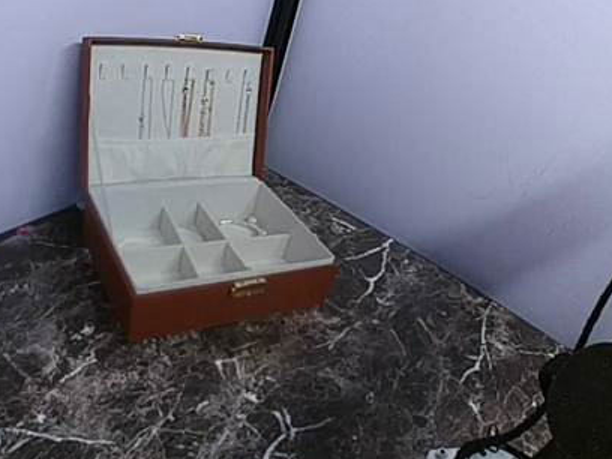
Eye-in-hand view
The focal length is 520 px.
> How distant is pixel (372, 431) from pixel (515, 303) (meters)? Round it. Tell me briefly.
The actual distance between pixel (515, 303) and pixel (372, 431) is close to 0.42 m.
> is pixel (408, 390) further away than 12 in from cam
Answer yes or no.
Yes.
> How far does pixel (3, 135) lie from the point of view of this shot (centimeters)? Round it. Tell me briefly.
From the viewpoint of this photo, pixel (3, 135) is 48 cm away.
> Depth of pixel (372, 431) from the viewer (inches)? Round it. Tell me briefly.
Relative to the camera, pixel (372, 431) sits at a depth of 18 in.
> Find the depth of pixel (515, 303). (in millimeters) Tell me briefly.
Pixel (515, 303) is at a depth of 760 mm.
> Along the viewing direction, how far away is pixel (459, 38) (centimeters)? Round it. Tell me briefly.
The camera is separated from pixel (459, 38) by 69 cm.
